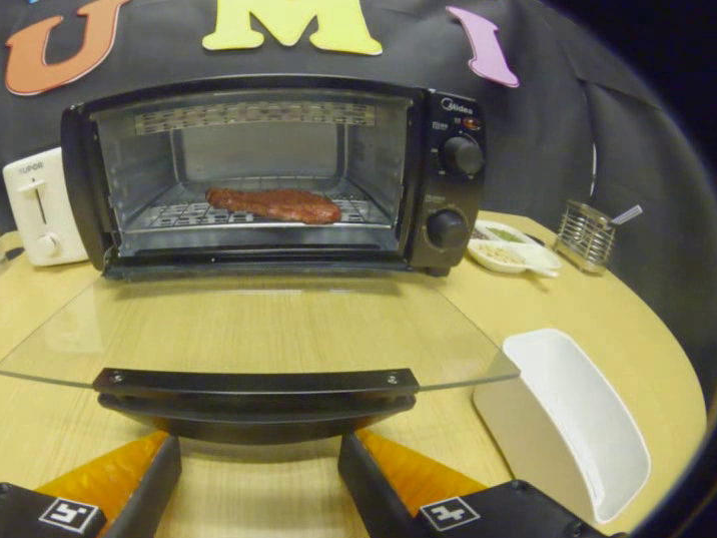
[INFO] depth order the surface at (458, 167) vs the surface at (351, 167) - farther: The surface at (351, 167).
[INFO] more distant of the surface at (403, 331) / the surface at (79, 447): The surface at (403, 331).
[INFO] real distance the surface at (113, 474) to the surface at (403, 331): 8.5 in.
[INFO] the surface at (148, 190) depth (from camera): 11.6 in.
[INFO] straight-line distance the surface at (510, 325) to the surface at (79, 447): 13.4 in.
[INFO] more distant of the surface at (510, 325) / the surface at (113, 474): The surface at (510, 325).
